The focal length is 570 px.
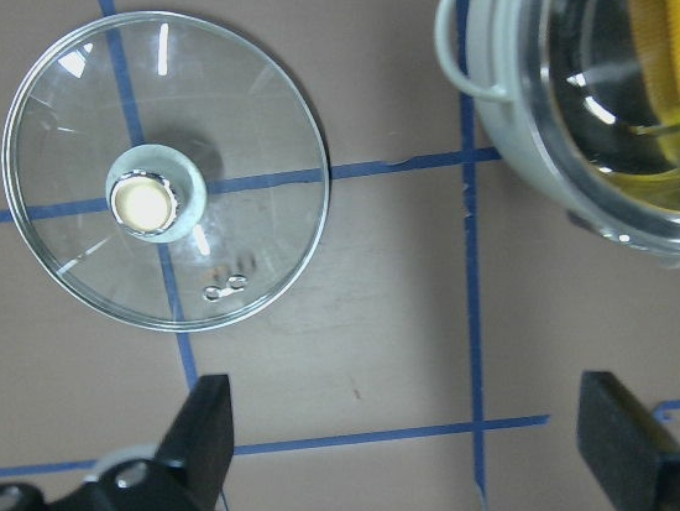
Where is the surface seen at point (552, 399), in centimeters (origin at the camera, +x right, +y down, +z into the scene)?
(18.6, 12.6, 49.9)

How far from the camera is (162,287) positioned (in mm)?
483

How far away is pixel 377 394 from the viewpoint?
0.51 m

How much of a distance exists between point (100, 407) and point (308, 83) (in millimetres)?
339

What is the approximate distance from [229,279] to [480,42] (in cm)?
26.8

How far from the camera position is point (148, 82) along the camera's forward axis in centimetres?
44.4

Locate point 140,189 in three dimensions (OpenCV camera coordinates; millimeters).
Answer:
(-135, -44, 390)

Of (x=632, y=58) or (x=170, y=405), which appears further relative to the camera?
(x=170, y=405)

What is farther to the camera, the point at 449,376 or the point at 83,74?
the point at 449,376

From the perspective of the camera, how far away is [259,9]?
1.414 ft

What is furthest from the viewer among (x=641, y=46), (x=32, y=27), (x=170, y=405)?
(x=170, y=405)

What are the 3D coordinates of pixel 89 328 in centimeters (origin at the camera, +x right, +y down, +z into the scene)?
(-21.6, 6.3, 50.3)

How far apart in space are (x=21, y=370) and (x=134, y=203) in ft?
0.76

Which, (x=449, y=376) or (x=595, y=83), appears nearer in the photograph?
(x=595, y=83)

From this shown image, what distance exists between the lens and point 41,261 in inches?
18.57

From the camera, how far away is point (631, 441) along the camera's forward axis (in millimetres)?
116

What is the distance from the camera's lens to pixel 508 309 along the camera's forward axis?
18.93 inches

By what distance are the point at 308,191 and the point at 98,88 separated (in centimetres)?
18.0

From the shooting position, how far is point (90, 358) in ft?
1.67

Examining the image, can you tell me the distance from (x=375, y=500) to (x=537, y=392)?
17.9 cm

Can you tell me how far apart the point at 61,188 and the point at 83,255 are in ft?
0.19

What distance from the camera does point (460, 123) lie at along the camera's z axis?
0.44 m

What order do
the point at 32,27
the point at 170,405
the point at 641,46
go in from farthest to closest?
the point at 170,405 > the point at 32,27 > the point at 641,46
